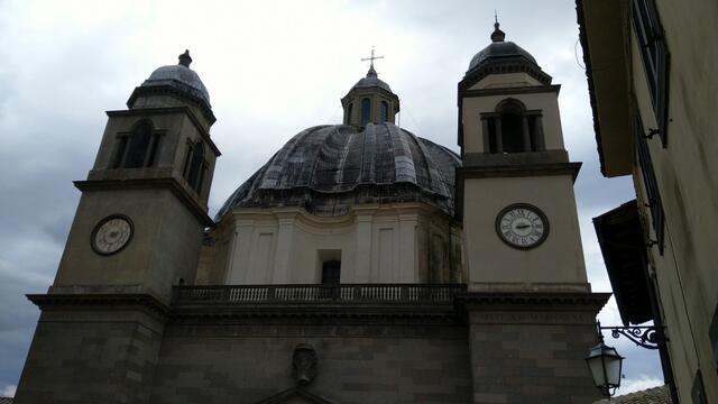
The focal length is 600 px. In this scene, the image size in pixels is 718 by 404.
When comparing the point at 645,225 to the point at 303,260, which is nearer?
the point at 645,225

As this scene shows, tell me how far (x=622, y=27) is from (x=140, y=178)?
18265 millimetres

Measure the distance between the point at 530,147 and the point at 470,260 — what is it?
5.08 m

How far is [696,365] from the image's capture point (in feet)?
23.4

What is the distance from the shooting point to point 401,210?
1012 inches

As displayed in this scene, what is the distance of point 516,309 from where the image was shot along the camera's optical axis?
706 inches

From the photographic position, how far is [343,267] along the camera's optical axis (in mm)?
25109

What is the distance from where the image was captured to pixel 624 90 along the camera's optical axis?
9227 mm

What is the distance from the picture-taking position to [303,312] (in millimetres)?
20031

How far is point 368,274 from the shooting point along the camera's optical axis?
79.6 ft

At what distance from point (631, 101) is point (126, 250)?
1734 centimetres

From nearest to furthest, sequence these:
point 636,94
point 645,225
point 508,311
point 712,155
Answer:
1. point 712,155
2. point 636,94
3. point 645,225
4. point 508,311

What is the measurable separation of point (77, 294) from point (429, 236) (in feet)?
44.9

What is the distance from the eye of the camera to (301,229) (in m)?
26.1

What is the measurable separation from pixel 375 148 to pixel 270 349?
535 inches

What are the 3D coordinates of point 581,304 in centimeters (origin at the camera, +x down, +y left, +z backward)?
(303, -658, -1772)

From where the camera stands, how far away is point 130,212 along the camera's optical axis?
21.7m

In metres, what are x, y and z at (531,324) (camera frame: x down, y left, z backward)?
(3.63, -5.08, -17.72)

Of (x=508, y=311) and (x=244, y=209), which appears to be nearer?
(x=508, y=311)

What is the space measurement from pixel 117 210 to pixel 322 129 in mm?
14381

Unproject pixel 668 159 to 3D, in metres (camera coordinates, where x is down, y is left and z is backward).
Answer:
(-0.43, -3.13, -6.08)

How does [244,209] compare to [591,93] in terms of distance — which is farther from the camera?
[244,209]

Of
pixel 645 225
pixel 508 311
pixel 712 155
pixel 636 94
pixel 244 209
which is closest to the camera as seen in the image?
pixel 712 155
